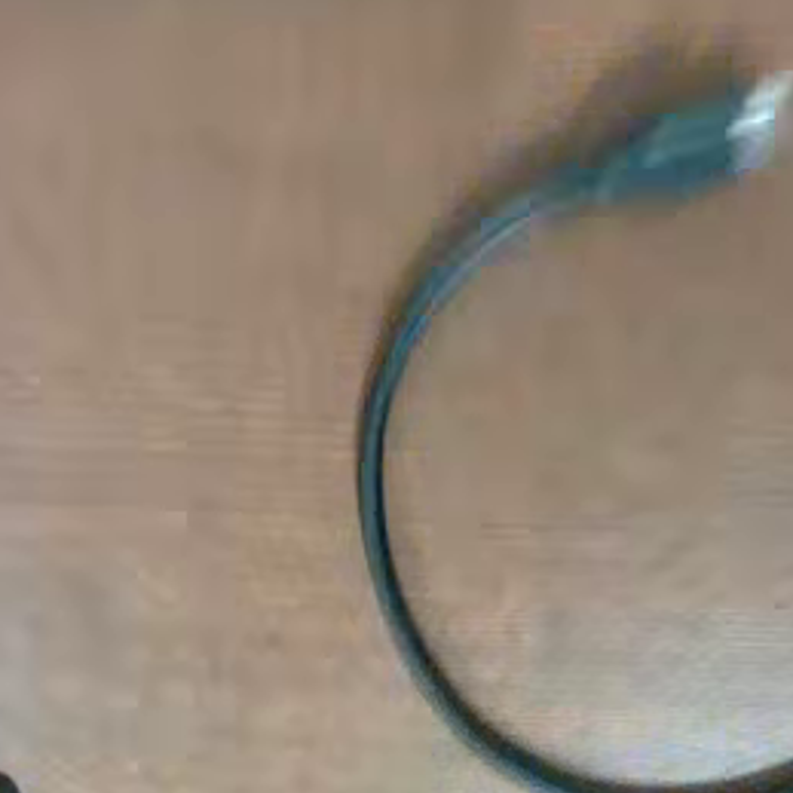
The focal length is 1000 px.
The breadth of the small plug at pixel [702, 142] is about 1.9 cm.
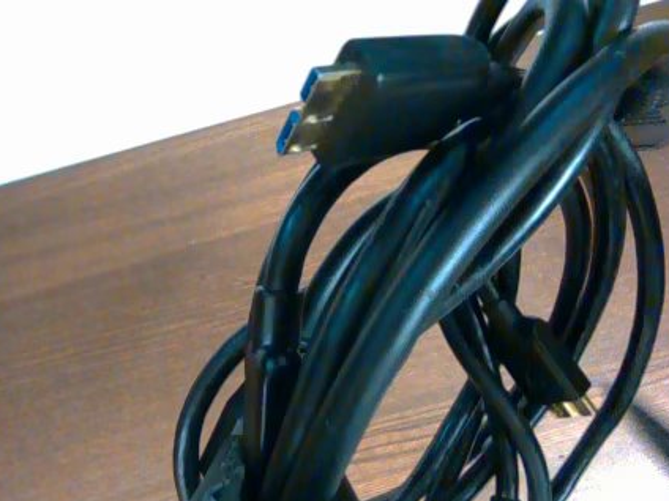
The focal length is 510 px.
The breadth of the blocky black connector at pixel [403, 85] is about 1.6 cm.
